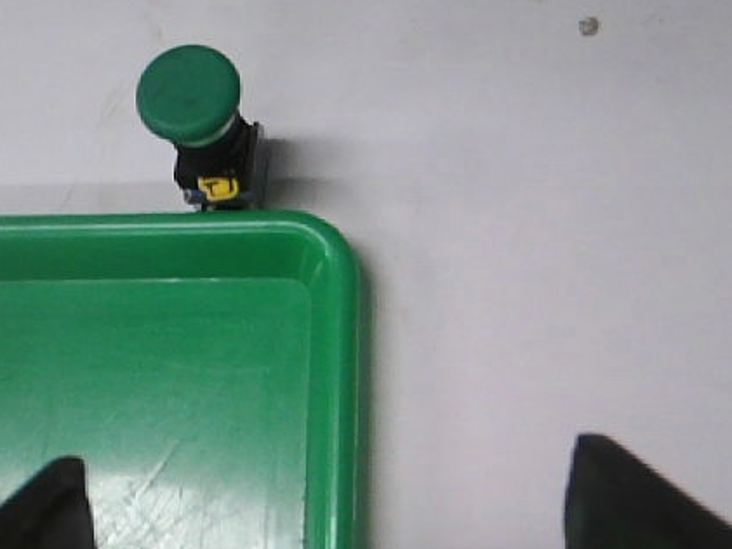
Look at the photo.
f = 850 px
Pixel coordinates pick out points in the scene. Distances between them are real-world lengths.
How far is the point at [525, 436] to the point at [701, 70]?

7 in

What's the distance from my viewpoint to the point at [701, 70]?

15 in

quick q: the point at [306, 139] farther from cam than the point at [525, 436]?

yep

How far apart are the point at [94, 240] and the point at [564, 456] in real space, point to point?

8 in

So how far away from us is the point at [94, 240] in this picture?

14 in

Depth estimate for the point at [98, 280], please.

14 in

